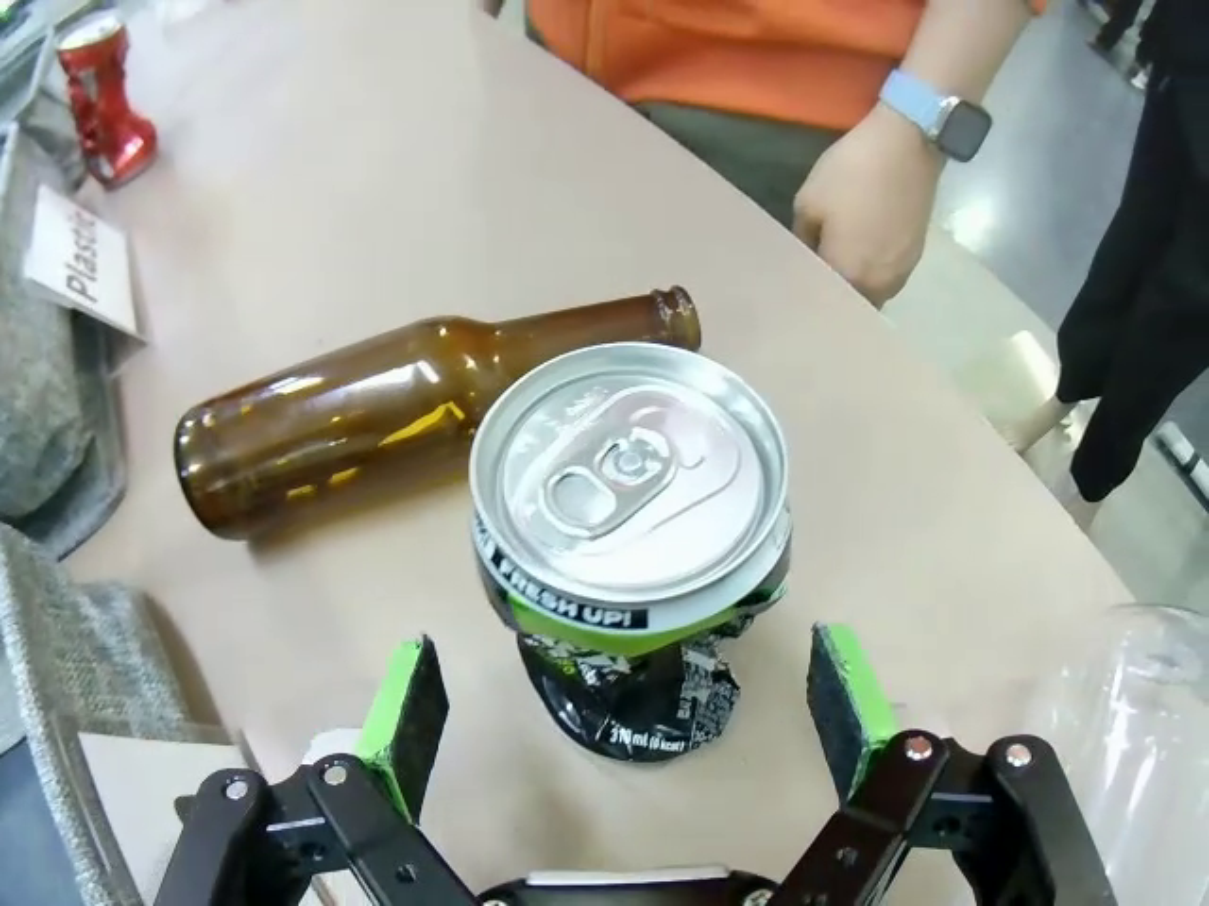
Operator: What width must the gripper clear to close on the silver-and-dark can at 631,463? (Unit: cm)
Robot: About 5.2 centimetres.
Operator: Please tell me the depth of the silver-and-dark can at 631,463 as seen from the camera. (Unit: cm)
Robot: 11.4 centimetres.
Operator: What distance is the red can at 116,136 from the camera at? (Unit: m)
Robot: Roughly 0.353 metres.
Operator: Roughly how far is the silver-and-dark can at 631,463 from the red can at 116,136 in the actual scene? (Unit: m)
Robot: Around 0.481 metres, point to point.
